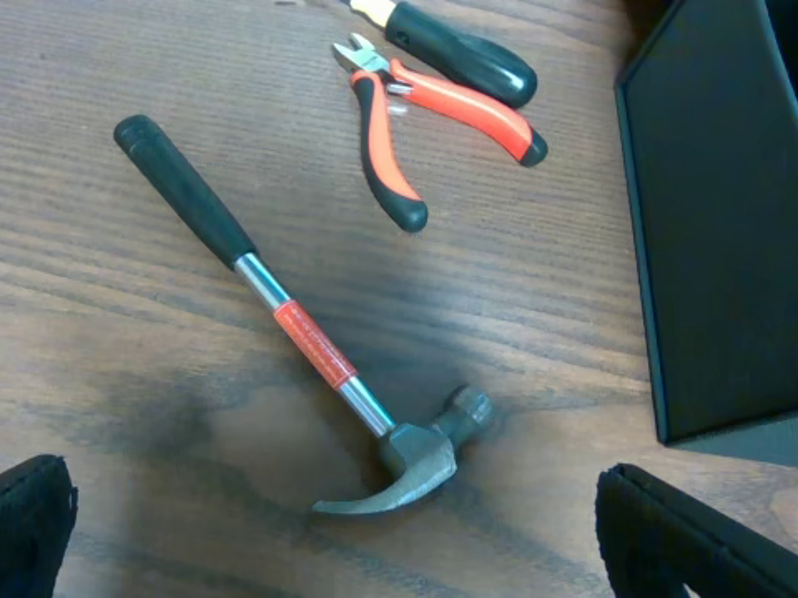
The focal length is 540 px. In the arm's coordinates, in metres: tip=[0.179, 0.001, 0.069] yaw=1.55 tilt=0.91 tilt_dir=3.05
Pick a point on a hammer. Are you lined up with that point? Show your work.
Hammer: pixel (418, 449)
Spot straight below the gripper: (311, 521)
Gap right in the picture ~ 0.032 m
Gap up in the picture ~ 0.020 m
Picture right, in the arm's axes = (cos(yaw), sin(yaw)) = (cos(1.55), sin(1.55)) = (0.021, 1.000)
Picture up, in the arm's axes = (-sin(yaw), cos(yaw)) = (-1.000, 0.021)
Move = gap right * picture right + gap up * picture up = 0.032 * (0.021, 1.000) + 0.020 * (-1.000, 0.021) = (-0.019, 0.032) m
Goal = tip + move = (0.179, 0.001) + (-0.019, 0.032) = (0.160, 0.033) m
Distance to move = sqrt((-0.019)**2 + 0.032**2) = 0.037 m
Lined up (within 0.02 m)? 0.037 >= 0.02, so no
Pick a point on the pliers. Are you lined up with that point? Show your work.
Pliers: pixel (379, 73)
Spot straight below the gripper: (311, 521)
Gap right in the picture ~ 0.024 m
Gap up in the picture ~ 0.187 m
Picture right, in the arm's axes = (cos(yaw), sin(yaw)) = (cos(1.55), sin(1.55)) = (0.021, 1.000)
Picture up, in the arm's axes = (-sin(yaw), cos(yaw)) = (-1.000, 0.021)
Move = gap right * picture right + gap up * picture up = 0.024 * (0.021, 1.000) + 0.187 * (-1.000, 0.021) = (-0.186, 0.028) m
Goal = tip + move = (0.179, 0.001) + (-0.186, 0.028) = (-0.007, 0.029) m
Distance to move = sqrt((-0.186)**2 + 0.028**2) = 0.188 m
Lined up (within 0.02 m)? 0.188 >= 0.02, so no
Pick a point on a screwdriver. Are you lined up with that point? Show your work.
Screwdriver: pixel (479, 65)
Spot straight below the gripper: (311, 521)
Gap right in the picture ~ 0.068 m
Gap up in the picture ~ 0.190 m
Picture right, in the arm's axes = (cos(yaw), sin(yaw)) = (cos(1.55), sin(1.55)) = (0.021, 1.000)
Picture up, in the arm's axes = (-sin(yaw), cos(yaw)) = (-1.000, 0.021)
Move = gap right * picture right + gap up * picture up = 0.068 * (0.021, 1.000) + 0.190 * (-1.000, 0.021) = (-0.189, 0.072) m
Goal = tip + move = (0.179, 0.001) + (-0.189, 0.072) = (-0.010, 0.073) m
Distance to move = sqrt((-0.189)**2 + 0.072**2) = 0.202 m
Lined up (within 0.02 m)? 0.202 >= 0.02, so no
